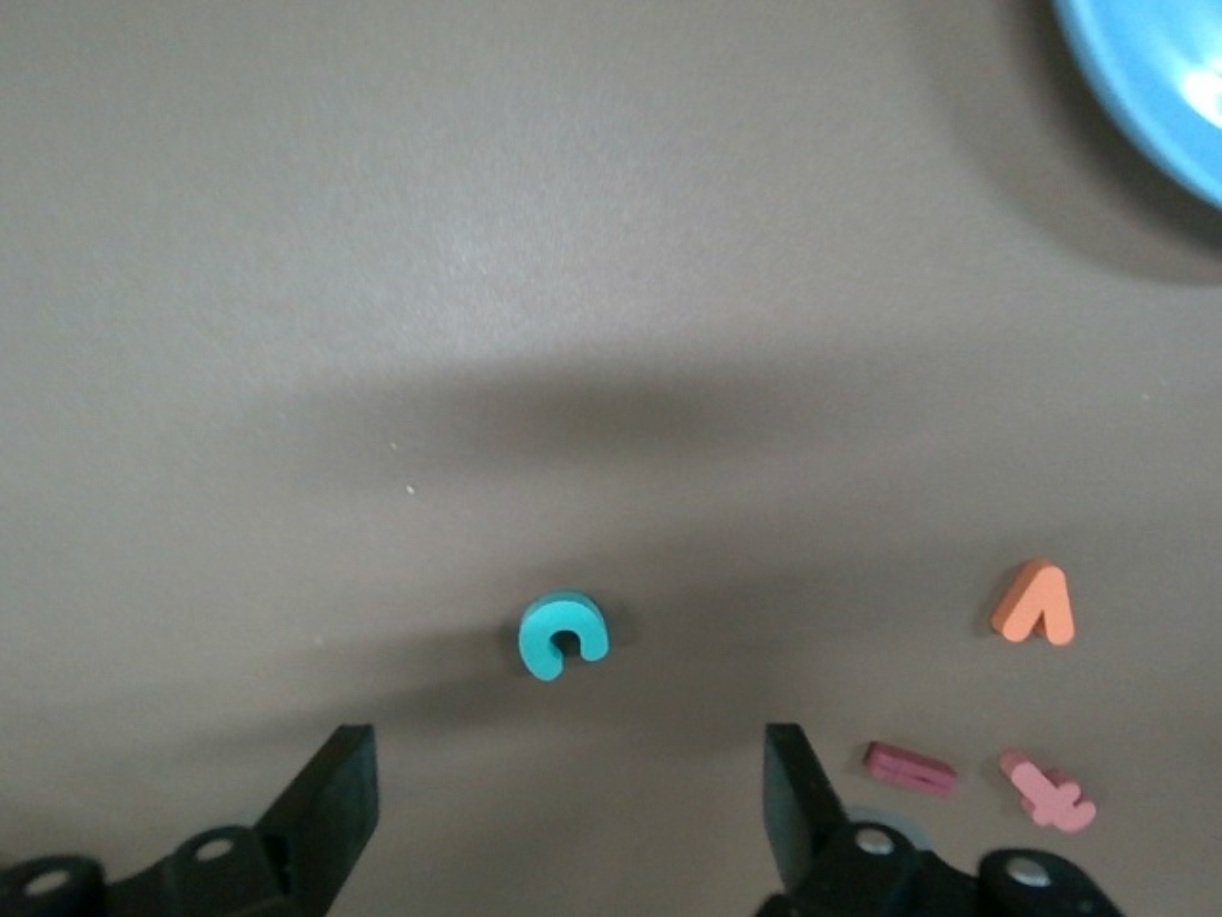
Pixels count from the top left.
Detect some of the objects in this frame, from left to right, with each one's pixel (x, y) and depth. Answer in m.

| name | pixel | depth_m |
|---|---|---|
| light blue foam piece | [552, 614] | 0.207 |
| orange foam letter | [1037, 598] | 0.218 |

